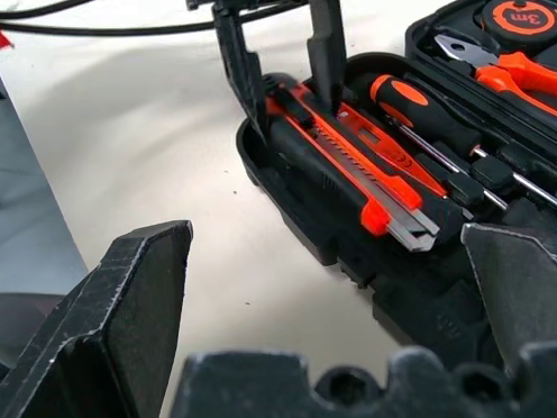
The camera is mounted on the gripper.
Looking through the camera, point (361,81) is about 12.1 inches away.
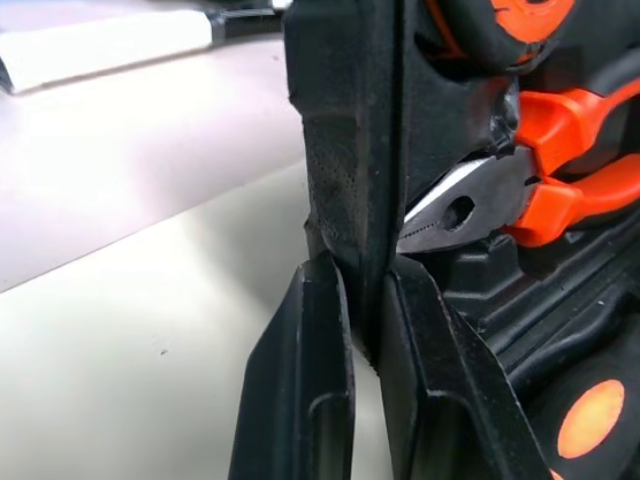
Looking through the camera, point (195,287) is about 6.0 inches away.
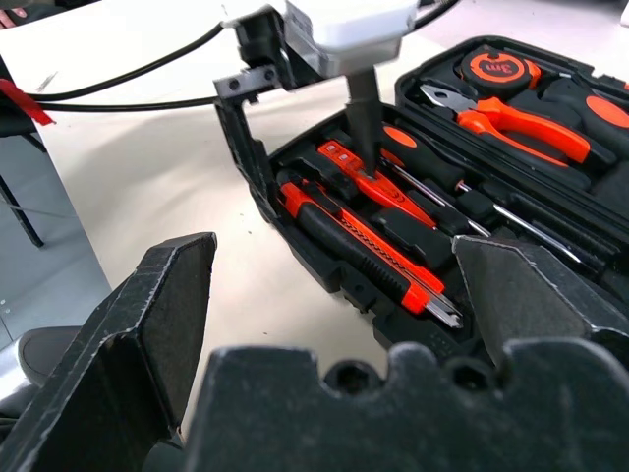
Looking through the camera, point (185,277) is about 3.0 inches away.
